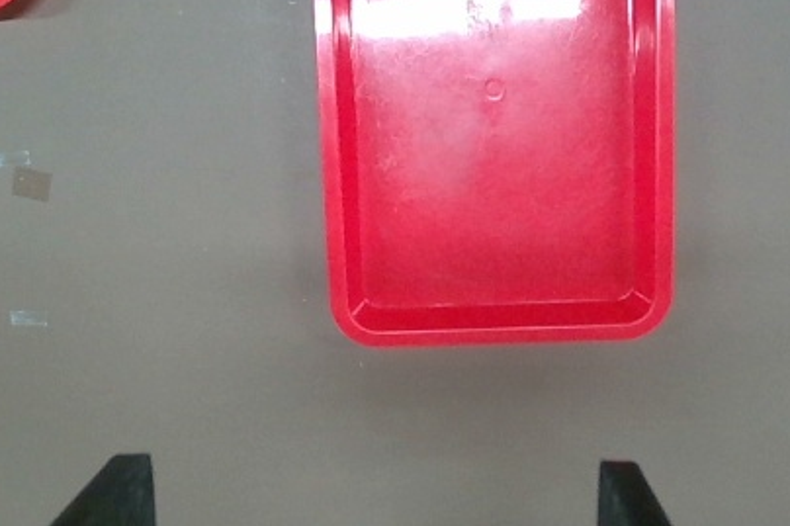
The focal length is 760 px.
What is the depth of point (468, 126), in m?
0.592
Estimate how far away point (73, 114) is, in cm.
59.7
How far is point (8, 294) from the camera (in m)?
0.618
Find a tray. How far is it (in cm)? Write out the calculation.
Location: (495, 32)
Opposite edges: (322, 125), (671, 115)
Apparent span = √((671 - 322)² + (125 - 115)²) = 349 px
Actual span ≈ 26.1 cm
Depth = focal length × actual span / apparent span = 760 × 26.1 / 349 = 56.8 cm
